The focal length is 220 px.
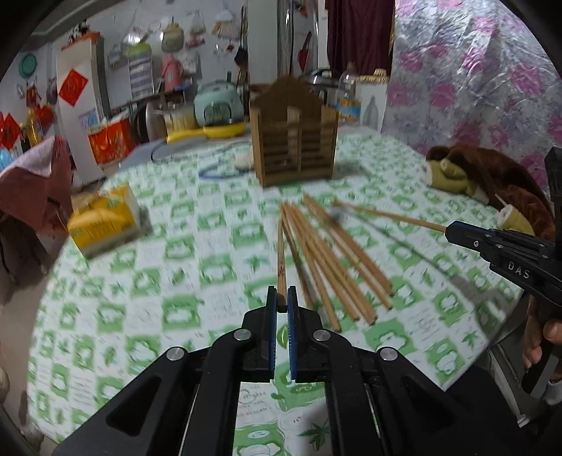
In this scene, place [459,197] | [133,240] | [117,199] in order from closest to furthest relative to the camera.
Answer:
[117,199] < [133,240] < [459,197]

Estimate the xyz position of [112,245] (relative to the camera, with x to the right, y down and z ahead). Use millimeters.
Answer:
(-269, 11, 264)

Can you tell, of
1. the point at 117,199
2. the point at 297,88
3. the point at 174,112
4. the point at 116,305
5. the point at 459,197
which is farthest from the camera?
the point at 174,112

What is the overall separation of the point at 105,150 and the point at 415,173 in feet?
6.931

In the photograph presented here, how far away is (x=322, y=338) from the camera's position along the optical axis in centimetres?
7.7

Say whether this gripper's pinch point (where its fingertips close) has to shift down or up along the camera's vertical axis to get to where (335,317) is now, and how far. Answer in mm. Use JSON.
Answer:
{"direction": "down", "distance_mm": 40}

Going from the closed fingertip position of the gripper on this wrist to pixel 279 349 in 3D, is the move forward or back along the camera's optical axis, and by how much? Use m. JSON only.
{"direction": "forward", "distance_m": 0.043}

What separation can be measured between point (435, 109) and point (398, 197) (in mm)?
520

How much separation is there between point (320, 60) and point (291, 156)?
1250mm

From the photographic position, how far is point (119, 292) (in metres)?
0.206

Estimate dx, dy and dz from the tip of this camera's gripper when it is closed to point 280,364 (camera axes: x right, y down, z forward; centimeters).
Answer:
(-0.1, 7.2, 3.1)

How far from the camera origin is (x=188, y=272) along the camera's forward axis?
0.775ft

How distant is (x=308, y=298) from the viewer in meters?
0.212

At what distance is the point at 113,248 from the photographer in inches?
10.24

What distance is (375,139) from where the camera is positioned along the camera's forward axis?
0.632 m

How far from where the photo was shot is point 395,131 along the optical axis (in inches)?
28.72

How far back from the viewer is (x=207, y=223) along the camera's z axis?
301 millimetres

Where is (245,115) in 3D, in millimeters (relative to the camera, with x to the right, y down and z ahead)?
(-178, -598, 914)

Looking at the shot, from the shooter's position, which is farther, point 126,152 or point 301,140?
point 126,152

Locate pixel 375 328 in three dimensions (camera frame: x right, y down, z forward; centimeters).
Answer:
(9.0, 8.7, 18.3)

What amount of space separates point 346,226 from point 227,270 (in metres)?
0.172

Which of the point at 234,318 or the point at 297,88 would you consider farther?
the point at 297,88

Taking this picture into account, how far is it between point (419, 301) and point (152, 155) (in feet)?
2.394

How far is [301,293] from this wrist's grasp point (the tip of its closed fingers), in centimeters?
9.2

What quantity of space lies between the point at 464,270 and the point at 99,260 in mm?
539

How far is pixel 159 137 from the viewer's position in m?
0.835

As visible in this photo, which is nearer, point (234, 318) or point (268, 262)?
point (234, 318)
